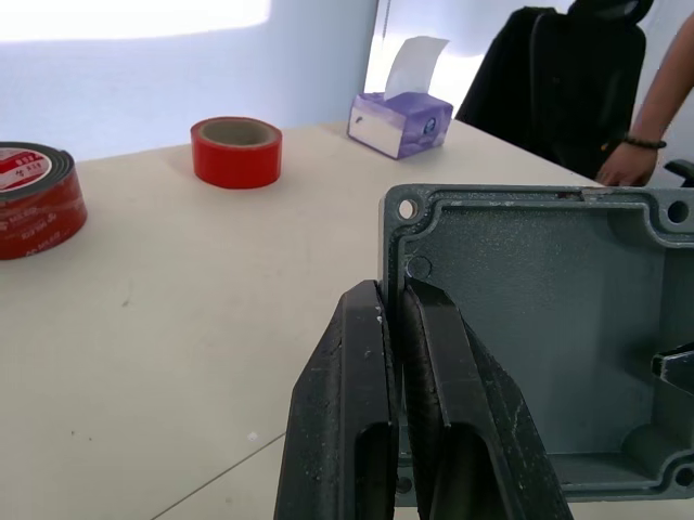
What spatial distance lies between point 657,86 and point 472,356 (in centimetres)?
100.9

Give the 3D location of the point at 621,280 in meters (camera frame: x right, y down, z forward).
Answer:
(0.070, 0.005, 0.108)

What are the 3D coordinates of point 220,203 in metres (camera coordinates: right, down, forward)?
(-0.128, -0.057, 0.428)

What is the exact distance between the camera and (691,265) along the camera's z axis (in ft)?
0.340

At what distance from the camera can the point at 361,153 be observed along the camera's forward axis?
0.589 metres

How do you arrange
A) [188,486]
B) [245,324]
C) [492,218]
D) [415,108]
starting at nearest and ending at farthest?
[492,218] < [188,486] < [245,324] < [415,108]

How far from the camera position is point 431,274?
0.338 feet

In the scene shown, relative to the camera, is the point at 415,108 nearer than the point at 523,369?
No

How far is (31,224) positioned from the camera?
32.2 centimetres

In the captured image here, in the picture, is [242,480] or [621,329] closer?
[621,329]

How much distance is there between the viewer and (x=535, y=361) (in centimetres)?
10.9

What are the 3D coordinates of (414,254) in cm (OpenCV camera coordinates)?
(1.6, -0.1, 10.2)

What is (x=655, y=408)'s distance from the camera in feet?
0.362

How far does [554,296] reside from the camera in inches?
4.23

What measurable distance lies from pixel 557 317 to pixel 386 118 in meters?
0.504

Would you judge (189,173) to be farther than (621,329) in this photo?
Yes

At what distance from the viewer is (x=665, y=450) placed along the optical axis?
0.102 m

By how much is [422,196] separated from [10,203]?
0.341 metres

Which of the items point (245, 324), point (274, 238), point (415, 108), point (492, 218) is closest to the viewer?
point (492, 218)

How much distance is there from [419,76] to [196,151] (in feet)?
1.112

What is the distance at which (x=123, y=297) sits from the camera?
11.93 inches

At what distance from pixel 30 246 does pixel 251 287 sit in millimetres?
173

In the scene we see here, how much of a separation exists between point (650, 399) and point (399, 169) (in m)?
0.477
